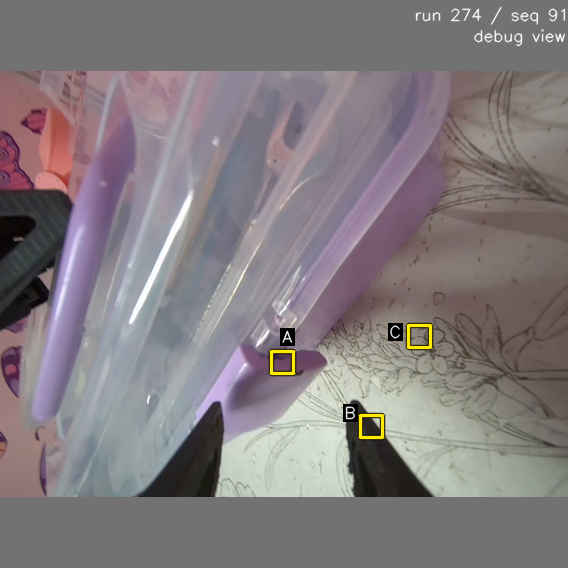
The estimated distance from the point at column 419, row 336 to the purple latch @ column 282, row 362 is 3.2 inches.
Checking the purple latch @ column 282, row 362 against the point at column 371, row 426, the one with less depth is the point at column 371, row 426.
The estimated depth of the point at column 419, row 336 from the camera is 5.2 inches.
